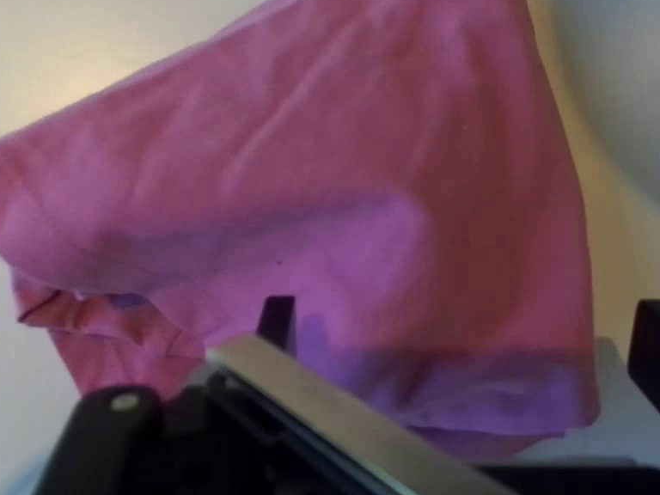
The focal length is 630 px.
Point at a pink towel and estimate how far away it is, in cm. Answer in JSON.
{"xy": [323, 161], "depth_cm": 17.7}
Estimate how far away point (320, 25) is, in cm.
19.7
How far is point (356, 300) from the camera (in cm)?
17.9
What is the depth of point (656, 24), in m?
0.24
